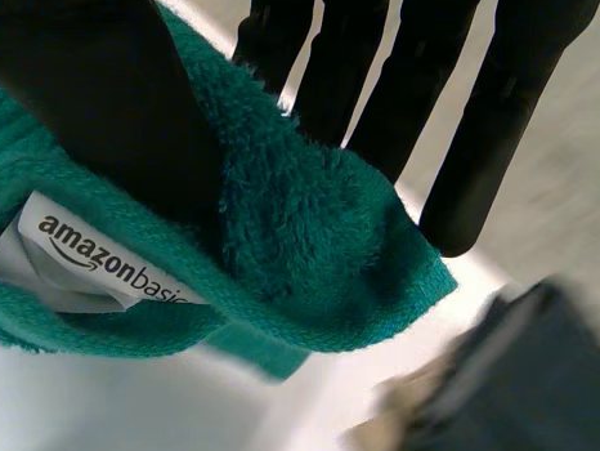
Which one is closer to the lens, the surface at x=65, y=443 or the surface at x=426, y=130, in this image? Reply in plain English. I'd say the surface at x=65, y=443.
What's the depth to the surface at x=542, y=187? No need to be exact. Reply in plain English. Looks like 63 cm.
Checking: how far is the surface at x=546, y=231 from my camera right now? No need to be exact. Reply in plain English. Around 64 cm.
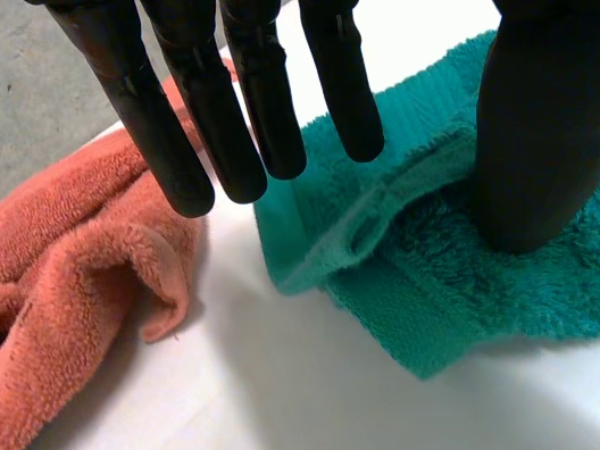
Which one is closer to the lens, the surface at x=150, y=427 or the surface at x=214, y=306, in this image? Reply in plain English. I'd say the surface at x=150, y=427.
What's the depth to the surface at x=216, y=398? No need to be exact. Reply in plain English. Looks like 16 cm.
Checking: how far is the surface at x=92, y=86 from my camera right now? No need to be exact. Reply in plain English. Around 59 cm.
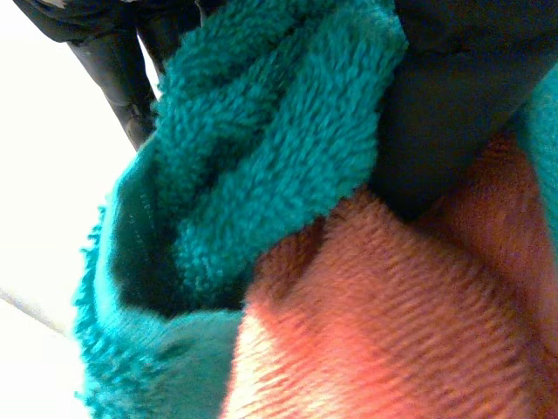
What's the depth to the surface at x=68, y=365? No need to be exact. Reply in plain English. Looks like 42 cm.
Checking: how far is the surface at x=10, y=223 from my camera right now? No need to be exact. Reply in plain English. Around 43 cm.
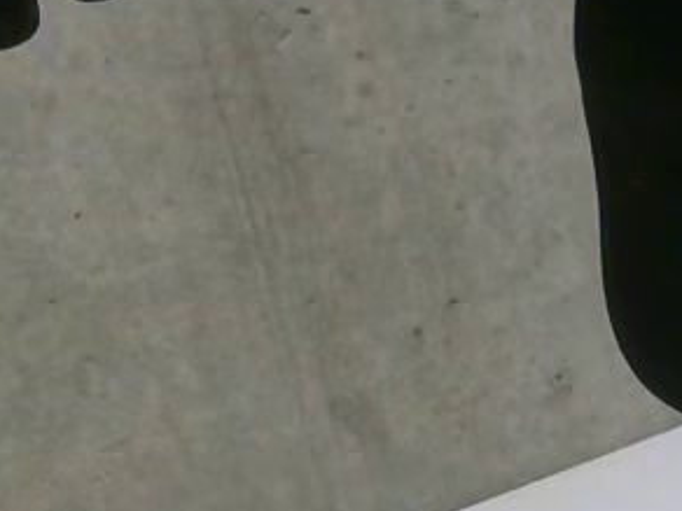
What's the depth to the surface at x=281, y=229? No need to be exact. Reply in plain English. Looks like 72 cm.
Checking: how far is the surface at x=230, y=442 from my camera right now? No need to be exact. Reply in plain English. Around 71 cm.
